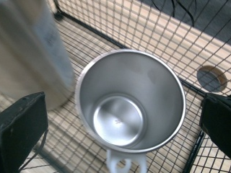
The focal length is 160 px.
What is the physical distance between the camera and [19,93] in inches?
5.87

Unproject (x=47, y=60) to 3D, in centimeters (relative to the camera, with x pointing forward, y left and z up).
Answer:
(13.6, 6.0, 2.3)

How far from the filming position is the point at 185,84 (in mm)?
251

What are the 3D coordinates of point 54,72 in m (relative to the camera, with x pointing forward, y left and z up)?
(0.155, 0.061, 0.014)

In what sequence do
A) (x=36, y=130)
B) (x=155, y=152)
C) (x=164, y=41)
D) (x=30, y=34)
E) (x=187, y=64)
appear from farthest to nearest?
(x=164, y=41)
(x=187, y=64)
(x=155, y=152)
(x=30, y=34)
(x=36, y=130)

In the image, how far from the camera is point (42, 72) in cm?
13.9

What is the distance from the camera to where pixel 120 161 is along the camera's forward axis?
202 mm

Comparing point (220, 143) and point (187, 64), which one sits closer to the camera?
point (220, 143)

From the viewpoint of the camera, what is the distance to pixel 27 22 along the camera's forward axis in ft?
0.315

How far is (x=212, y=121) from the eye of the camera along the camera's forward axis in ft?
0.254

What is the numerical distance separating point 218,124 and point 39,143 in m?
0.206

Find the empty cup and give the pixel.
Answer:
(131, 103)

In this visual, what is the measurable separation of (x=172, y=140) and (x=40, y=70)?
0.190m

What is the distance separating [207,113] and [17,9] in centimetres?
11.6

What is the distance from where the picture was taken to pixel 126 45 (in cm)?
28.0

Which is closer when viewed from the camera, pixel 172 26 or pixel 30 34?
pixel 30 34

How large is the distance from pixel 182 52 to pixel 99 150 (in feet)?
0.703

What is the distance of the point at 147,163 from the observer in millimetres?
205
